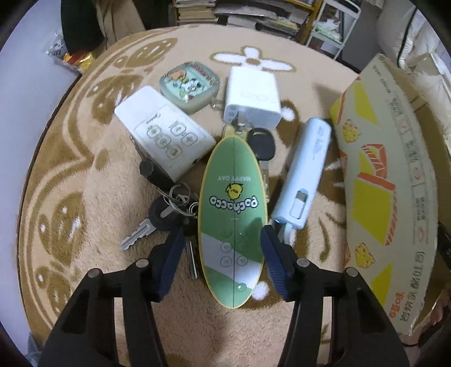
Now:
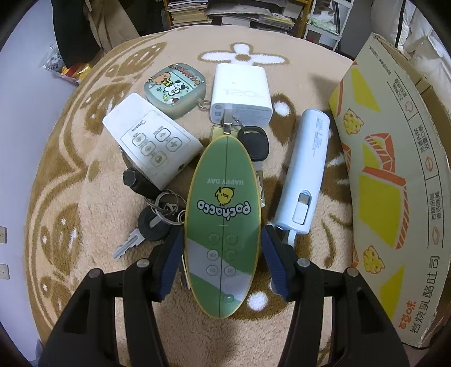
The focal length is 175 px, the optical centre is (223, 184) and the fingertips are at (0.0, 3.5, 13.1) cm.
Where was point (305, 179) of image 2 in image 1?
[304, 180]
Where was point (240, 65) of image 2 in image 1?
[252, 70]
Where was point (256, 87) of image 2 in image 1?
[267, 92]
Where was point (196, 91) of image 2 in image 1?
[211, 90]
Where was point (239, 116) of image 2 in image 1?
[251, 118]
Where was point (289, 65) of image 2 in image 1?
[295, 73]
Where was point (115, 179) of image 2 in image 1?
[125, 169]
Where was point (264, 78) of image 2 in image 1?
[275, 84]
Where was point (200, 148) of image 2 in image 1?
[214, 144]
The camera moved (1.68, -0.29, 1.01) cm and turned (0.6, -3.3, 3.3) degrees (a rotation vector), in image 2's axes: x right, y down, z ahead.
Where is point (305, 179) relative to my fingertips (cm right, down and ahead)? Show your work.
Same point in image 1: (304, 180)
Lens distortion: too large to triangulate
Estimated depth ≈ 12.0 cm
Right of the camera ≈ 6.1 cm
Down from the camera ≈ -0.3 cm
Offset = (right, down, depth) - fingertips = (6.1, -0.3, 12.0) - (0.0, 3.5, 13.1) = (6.1, -3.8, -1.1) cm
Is that point where the fingertips would close? no
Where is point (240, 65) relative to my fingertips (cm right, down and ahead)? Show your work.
Same point in image 1: (252, 70)
Lens distortion: too large to triangulate
Estimated depth ≈ 14.5 cm
Right of the camera ≈ 1.7 cm
Down from the camera ≈ -11.9 cm
Offset = (right, down, depth) - fingertips = (1.7, -11.9, 14.5) - (0.0, 3.5, 13.1) = (1.7, -15.4, 1.4) cm
Is that point where the fingertips would close? no
